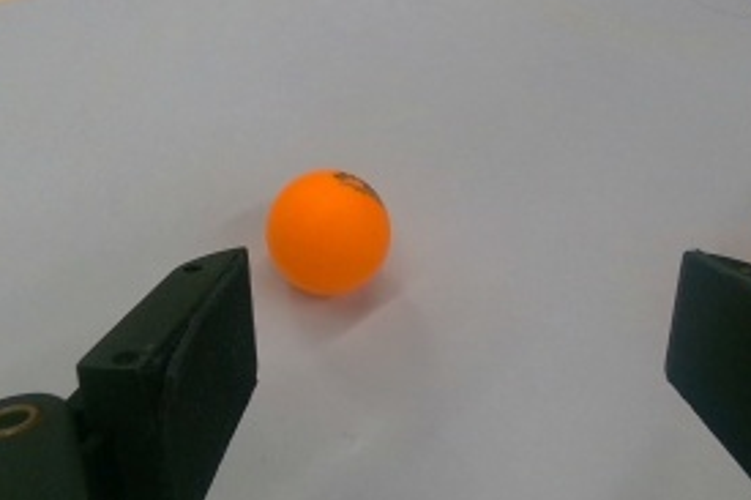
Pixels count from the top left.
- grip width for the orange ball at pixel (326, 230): 38 mm
